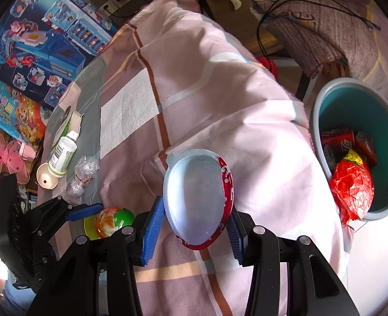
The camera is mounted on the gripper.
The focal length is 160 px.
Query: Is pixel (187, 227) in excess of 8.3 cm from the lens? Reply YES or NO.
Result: YES.
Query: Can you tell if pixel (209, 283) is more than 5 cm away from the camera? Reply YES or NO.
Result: YES.
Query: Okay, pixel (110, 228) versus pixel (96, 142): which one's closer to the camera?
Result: Pixel (110, 228).
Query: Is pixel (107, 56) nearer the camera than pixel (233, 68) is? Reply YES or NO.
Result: NO.
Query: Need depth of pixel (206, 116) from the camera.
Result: 16.6 cm.
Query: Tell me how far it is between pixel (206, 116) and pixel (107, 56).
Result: 46.1 cm.
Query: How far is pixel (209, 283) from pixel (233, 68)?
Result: 21.7 cm.
